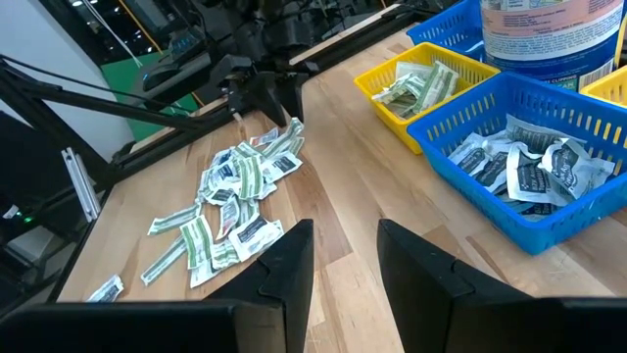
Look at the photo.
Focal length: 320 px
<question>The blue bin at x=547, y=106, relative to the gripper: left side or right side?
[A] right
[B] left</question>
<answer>A</answer>
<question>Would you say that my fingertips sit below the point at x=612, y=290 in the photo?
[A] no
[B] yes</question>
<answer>A</answer>
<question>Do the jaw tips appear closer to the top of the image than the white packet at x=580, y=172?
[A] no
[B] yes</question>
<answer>A</answer>
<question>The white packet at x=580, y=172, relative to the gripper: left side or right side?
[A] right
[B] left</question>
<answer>A</answer>
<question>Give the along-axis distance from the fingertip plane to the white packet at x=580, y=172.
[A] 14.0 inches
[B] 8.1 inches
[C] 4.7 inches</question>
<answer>C</answer>
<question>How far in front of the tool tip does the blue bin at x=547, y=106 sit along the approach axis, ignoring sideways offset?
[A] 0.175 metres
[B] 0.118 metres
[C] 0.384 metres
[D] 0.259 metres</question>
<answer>A</answer>
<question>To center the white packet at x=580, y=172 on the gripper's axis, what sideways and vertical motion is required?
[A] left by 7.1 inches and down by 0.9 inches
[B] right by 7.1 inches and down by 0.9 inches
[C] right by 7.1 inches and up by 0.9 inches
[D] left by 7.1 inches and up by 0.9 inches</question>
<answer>B</answer>
